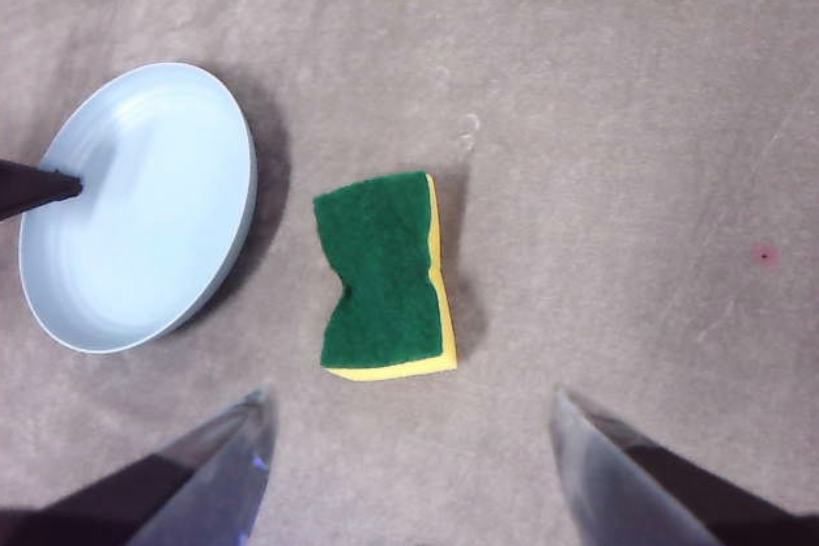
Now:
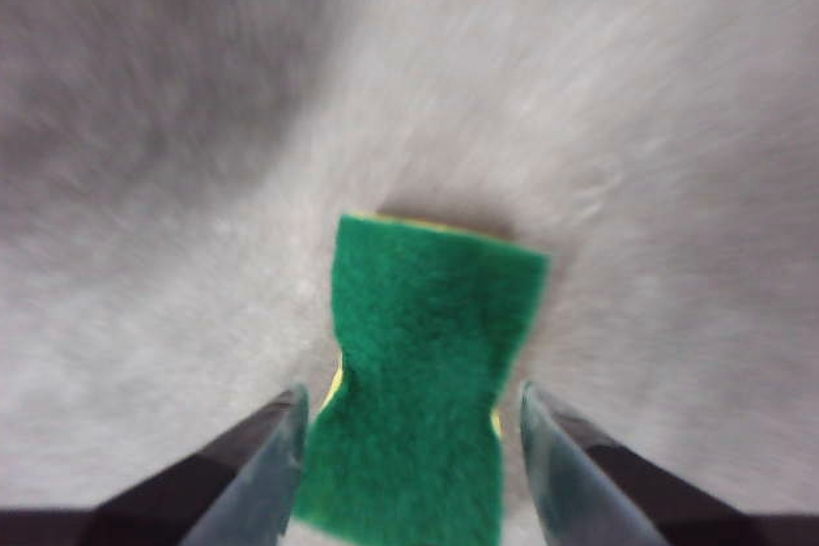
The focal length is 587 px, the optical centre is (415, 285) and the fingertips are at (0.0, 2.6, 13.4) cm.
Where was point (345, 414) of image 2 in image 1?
[344, 306]
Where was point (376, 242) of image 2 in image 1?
[334, 203]
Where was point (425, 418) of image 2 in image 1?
[386, 287]
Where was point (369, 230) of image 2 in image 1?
[329, 199]
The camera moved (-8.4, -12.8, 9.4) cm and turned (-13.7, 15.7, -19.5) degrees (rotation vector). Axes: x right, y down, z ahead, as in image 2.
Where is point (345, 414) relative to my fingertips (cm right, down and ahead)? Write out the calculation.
Same point in image 1: (344, 306)
Lens distortion: small
Corrected for the turn = (344, 306) rotated by (13.7, -15.7, 19.5) degrees = (191, 105)
Disparity in y = 105 − 414 = -309 px
Pixels from centre = 105 − 285 = -180 px
Depth = (focal length × move down − pixels from centre × move ahead) / disparity = (587 × (-12.8) − (-180) × 9.4) / (-309) = (-7513.6 − (-1692)) / (-309) = -5821.6 / (-309) = 18.8 cm
Right of the camera = (x − centre x) × depth / focal length = (345 − 415) × 18.8 / 587 = -2.2 cm
Down from the camera = (y − centre y) × depth / focal length = (414 − 285) × 18.8 / 587 = 4.1 cm
Offset = (right, down, depth) − fingertips = (-2.2, 4.1, 18.8) − (0.0, 2.6, 13.4) = (-2.2, 1.5, 5.4) cm
If I closed now, would that point be between the fingertips? no
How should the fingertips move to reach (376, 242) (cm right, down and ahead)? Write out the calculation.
Same point in image 1: (334, 203)
Lens distortion: small
Corrected for the turn = (334, 203) rotated by (13.7, -15.7, 19.5) degrees = (213, -15)
Disparity in y = -15 − 242 = -257 px
Pixels from centre = -15 − 285 = -300 px
Depth = (focal length × move down − pixels from centre × move ahead) / disparity = (587 × (-12.8) − (-300) × 9.4) / (-257) = (-7513.6 − (-2820)) / (-257) = -4693.6 / (-257) = 18.3 cm
Right of the camera = (x − centre x) × depth / focal length = (376 − 415) × 18.3 / 587 = -1.2 cm
Down from the camera = (y − centre y) × depth / focal length = (242 − 285) × 18.3 / 587 = -1.3 cm
Offset = (right, down, depth) − fingertips = (-1.2, -1.3, 18.3) − (0.0, 2.6, 13.4) = (-1.2, -3.9, 4.9) cm
If I closed now, would that point be between the fingertips? no
